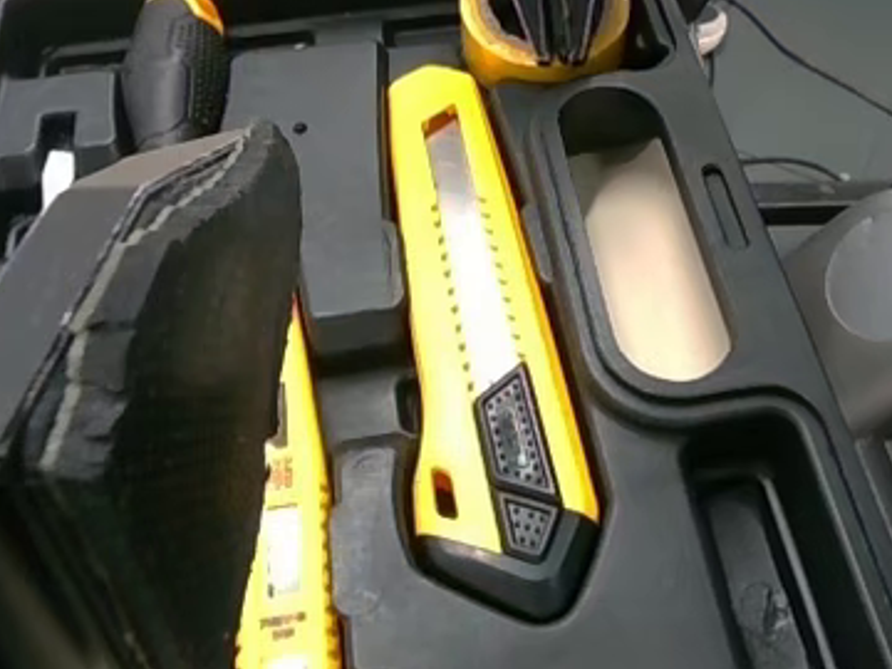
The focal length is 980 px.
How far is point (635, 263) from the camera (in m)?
0.233
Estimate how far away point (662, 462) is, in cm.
20.2
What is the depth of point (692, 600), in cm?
18.5
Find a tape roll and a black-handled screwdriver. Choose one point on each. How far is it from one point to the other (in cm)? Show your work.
Tape roll: pixel (499, 58), depth ≈ 25.3 cm
Black-handled screwdriver: pixel (174, 65), depth ≈ 23.7 cm
Difference in the image plane ≈ 7.8 cm
Depth difference = 25.3 - 23.7 = 1.6 cm
Total distance = √(difference in the image plane² + depth difference²) = √(7.8² + 1.6²) = 8.0 cm
